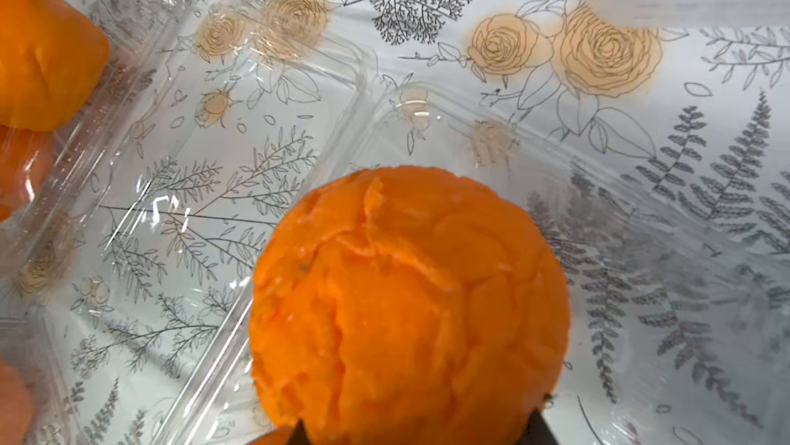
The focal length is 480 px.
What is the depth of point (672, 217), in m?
0.170
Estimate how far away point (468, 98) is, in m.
0.203
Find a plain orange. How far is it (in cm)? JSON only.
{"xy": [408, 319], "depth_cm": 8.0}
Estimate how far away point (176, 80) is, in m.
0.253
